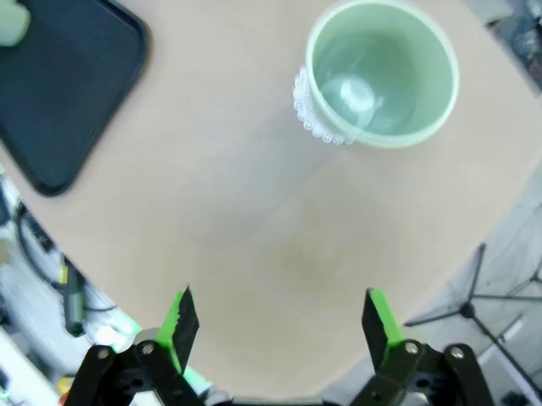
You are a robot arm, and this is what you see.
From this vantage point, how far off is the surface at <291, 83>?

About 29.6 cm.

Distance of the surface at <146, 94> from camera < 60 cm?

yes

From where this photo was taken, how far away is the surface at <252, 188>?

Maybe 32.3 cm.

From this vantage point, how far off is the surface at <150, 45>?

I'd say 29.6 cm.

